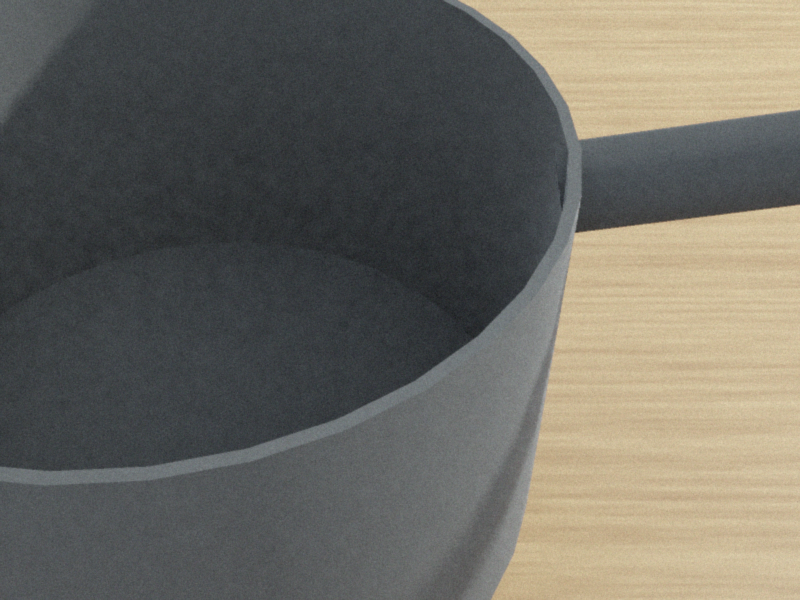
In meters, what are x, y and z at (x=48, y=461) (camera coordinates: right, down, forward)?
(-0.104, 0.048, 0.338)

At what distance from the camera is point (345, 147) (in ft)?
1.224

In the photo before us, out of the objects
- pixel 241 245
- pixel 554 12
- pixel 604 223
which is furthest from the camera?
pixel 554 12

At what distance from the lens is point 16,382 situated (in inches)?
14.22

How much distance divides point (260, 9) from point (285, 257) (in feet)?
0.304

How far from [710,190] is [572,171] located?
0.032 meters

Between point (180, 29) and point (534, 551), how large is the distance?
0.190 metres

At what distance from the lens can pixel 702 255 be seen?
413mm

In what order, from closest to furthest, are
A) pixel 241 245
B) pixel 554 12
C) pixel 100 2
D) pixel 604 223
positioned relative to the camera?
pixel 604 223 < pixel 100 2 < pixel 241 245 < pixel 554 12

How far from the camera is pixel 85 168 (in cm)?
37.6

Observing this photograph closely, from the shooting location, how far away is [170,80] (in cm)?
36.6

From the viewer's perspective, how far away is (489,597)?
1.006ft

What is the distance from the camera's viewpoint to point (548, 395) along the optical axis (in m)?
0.364

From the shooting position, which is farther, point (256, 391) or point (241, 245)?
point (241, 245)

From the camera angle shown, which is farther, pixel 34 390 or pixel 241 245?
pixel 241 245

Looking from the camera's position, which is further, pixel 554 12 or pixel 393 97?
pixel 554 12

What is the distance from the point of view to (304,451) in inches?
7.97

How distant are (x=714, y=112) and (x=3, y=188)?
28.7 cm

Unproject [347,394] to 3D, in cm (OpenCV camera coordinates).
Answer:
(-1.6, 3.0, 35.8)

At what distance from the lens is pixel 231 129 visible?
14.94 inches

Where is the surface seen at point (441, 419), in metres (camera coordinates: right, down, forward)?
(0.008, 0.023, 0.222)

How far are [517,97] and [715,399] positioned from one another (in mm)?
125

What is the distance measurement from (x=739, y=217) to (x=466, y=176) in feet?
0.455
